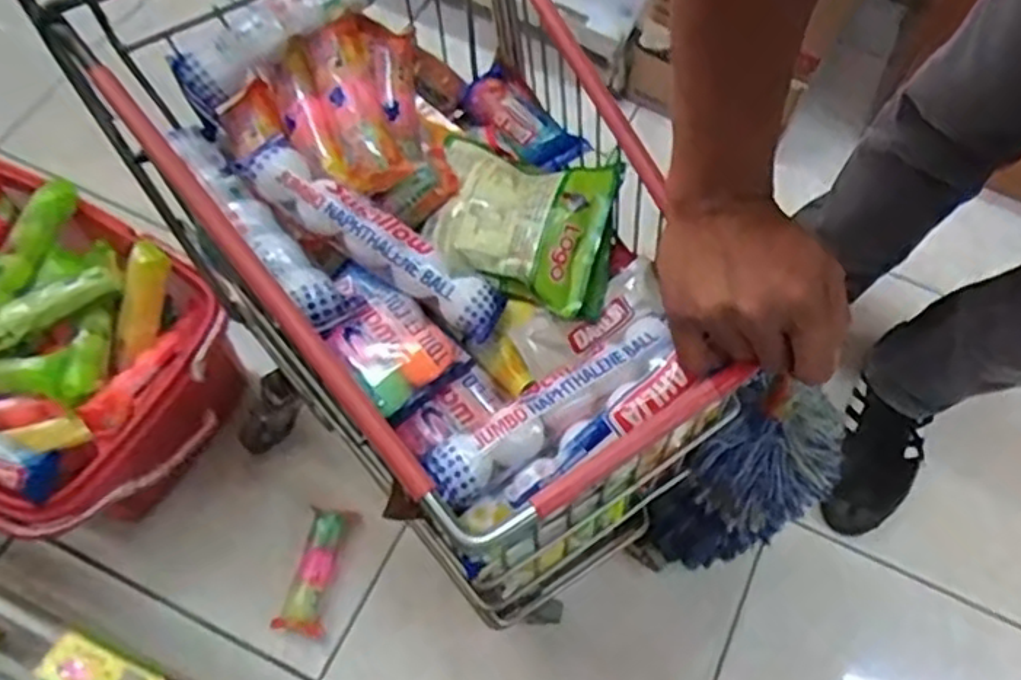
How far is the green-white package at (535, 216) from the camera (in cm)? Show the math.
Opposite edges: (425, 228), (608, 258)
Physical span ~ 13.2 cm
Apparent span = sqrt((608 - 425)**2 + (258 - 228)**2) = 185 px
Focal length ~ 820 px
Distance = focal length * physical span / apparent span = 820 * 13.2 / 185 = 58.5 cm
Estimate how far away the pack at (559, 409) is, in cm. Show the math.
Opposite edges: (435, 487), (668, 330)
Physical span ~ 17.7 cm
Apparent span = sqrt((668 - 435)**2 + (487 - 330)**2) = 281 px
Distance = focal length * physical span / apparent span = 820 * 17.7 / 281 = 51.7 cm
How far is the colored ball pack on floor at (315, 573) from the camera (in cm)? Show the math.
Opposite edges: (335, 510), (296, 634)
Physical span ~ 14.7 cm
Apparent span = sqrt((335 - 296)**2 + (634 - 510)**2) = 130 px
Distance = focal length * physical span / apparent span = 820 * 14.7 / 130 = 92.7 cm
